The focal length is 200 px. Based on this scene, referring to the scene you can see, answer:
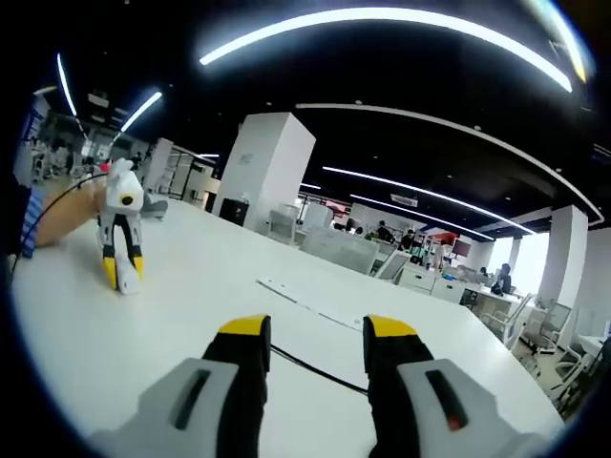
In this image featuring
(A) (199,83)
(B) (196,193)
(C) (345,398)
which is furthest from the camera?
(B) (196,193)

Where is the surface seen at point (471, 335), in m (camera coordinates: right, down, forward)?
(0.467, 0.318, 0.409)

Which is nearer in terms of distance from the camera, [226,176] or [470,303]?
[470,303]

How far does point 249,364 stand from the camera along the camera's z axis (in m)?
0.062

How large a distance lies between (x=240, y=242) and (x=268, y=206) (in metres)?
2.485

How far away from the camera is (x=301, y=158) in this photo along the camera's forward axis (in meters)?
3.678

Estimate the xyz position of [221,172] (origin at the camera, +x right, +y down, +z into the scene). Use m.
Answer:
(-1.883, -1.159, 3.588)

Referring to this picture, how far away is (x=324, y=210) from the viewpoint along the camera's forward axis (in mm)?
2604

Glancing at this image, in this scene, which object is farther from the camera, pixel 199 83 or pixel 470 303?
pixel 199 83

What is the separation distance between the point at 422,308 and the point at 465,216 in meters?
5.279

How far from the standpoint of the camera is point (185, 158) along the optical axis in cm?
563.7

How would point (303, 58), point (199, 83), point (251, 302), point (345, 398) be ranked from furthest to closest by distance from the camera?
1. point (199, 83)
2. point (303, 58)
3. point (251, 302)
4. point (345, 398)

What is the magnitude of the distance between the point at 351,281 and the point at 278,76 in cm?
303.0

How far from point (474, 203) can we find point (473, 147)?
2346mm

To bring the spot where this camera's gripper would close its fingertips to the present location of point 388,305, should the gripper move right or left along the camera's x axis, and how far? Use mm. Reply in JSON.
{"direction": "right", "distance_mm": 211}

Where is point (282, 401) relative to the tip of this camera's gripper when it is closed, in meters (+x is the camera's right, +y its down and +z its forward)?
(-0.047, 0.121, 0.021)

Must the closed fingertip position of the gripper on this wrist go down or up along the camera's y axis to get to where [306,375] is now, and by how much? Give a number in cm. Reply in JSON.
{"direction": "down", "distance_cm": 12.5}

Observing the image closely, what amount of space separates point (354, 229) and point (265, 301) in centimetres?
458.3

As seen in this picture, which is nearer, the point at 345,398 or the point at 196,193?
the point at 345,398

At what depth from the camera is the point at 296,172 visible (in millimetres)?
3681

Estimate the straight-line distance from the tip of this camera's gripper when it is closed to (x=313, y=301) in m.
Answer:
0.350

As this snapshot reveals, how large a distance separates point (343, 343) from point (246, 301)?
0.642ft

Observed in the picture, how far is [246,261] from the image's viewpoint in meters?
0.605

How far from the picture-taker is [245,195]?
121.38 inches

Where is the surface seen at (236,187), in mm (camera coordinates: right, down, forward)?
(-1368, -732, 3199)

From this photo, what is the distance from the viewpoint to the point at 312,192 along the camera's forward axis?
5245mm

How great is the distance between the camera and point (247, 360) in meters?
0.064
